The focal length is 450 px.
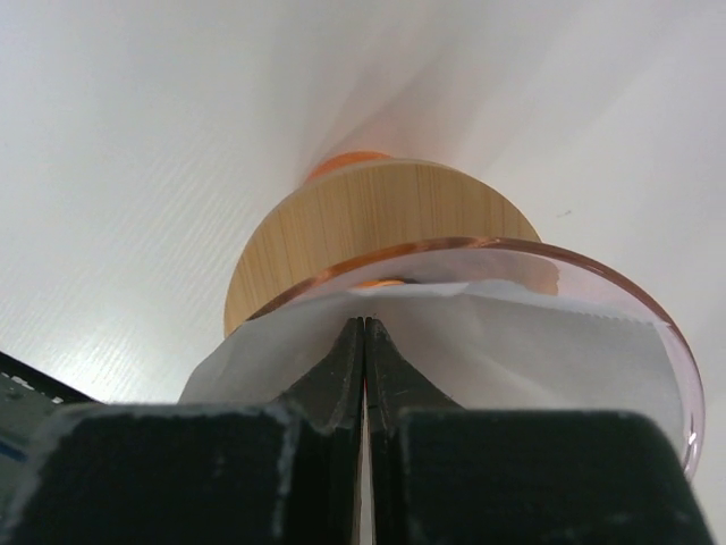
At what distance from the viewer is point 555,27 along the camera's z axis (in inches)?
10.02

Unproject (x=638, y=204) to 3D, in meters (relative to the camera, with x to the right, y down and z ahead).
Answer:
(0.185, -0.048, 0.301)

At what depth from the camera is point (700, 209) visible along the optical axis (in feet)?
1.006

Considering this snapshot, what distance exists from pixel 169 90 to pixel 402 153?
0.453 feet

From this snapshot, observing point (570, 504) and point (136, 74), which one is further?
point (136, 74)

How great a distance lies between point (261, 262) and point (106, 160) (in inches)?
6.67

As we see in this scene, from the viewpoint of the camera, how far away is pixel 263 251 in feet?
0.497

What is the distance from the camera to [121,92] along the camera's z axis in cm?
24.5

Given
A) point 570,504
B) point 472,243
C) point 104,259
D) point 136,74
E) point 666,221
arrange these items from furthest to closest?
point 666,221 → point 104,259 → point 136,74 → point 472,243 → point 570,504

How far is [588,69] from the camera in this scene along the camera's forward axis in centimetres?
26.5

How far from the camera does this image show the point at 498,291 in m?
0.139

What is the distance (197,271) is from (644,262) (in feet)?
1.024

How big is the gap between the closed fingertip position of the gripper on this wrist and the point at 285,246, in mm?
38

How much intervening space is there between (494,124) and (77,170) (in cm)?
25.0

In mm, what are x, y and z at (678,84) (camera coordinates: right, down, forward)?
(194, -119, 274)

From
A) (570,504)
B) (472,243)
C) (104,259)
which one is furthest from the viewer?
(104,259)

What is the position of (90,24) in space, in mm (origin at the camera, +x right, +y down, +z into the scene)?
(-147, -133, 232)

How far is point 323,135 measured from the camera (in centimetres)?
26.4

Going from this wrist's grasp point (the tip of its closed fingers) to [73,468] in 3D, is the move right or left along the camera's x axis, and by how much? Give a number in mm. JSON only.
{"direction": "left", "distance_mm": 20}

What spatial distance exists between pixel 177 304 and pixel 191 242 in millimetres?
46

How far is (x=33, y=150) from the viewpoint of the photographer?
251 mm

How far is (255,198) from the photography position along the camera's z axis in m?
0.274

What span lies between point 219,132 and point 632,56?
25.1 cm

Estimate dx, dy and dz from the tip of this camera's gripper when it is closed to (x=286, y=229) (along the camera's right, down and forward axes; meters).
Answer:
(-0.026, -0.032, 0.000)

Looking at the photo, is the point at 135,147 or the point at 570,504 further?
the point at 135,147

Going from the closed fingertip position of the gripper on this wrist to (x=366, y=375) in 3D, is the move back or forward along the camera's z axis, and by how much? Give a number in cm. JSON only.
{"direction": "back", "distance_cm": 5.0}

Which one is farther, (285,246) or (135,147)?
(135,147)
